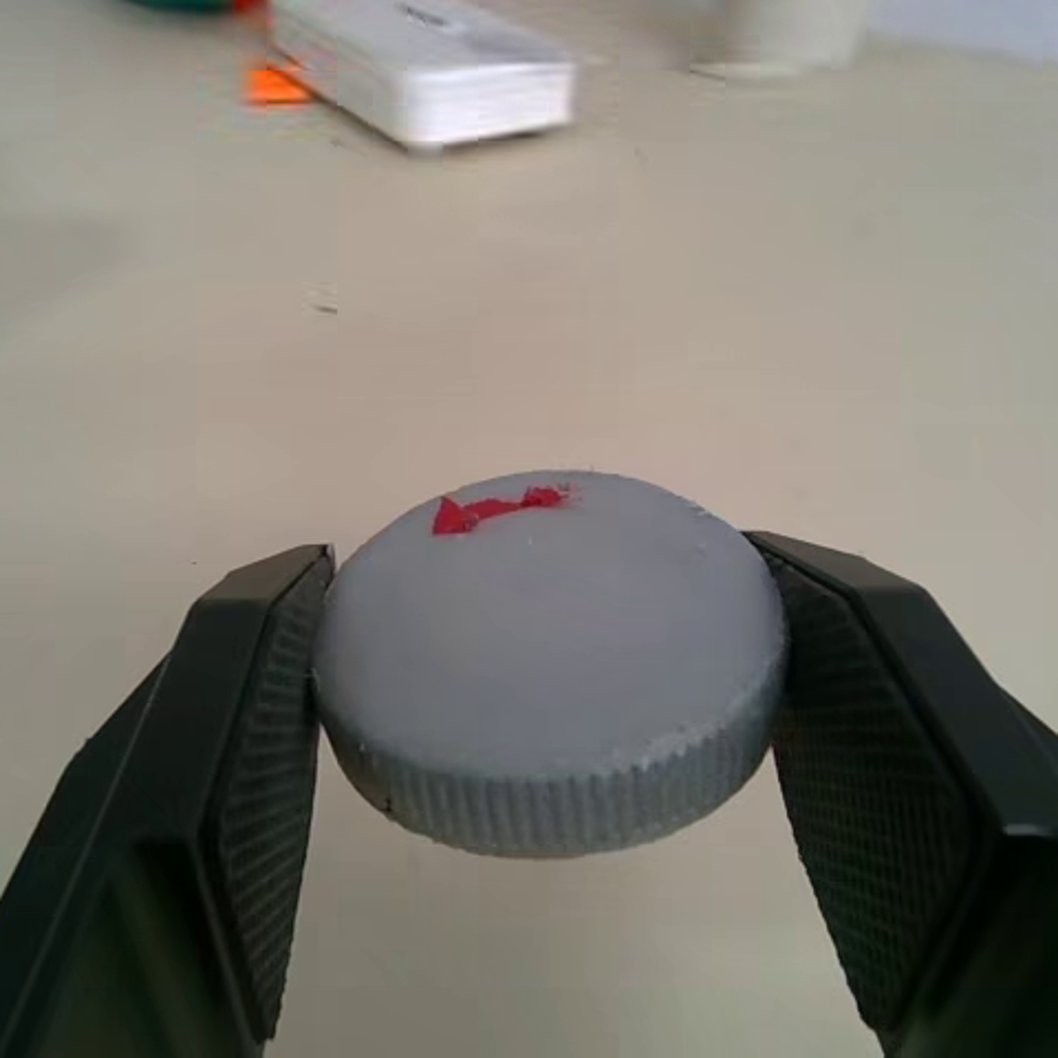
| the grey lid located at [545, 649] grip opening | 43 mm |
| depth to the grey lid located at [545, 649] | 79 mm |
